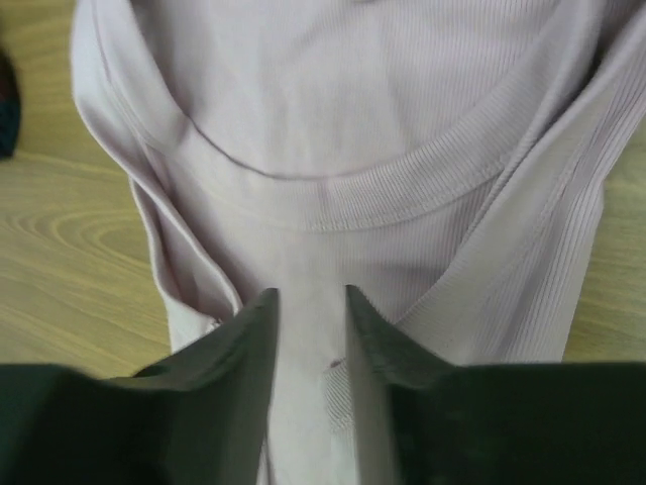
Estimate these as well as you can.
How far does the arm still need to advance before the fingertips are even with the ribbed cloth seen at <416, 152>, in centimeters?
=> 4.7 centimeters
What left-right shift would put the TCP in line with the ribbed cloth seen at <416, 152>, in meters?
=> 0.041 meters to the right
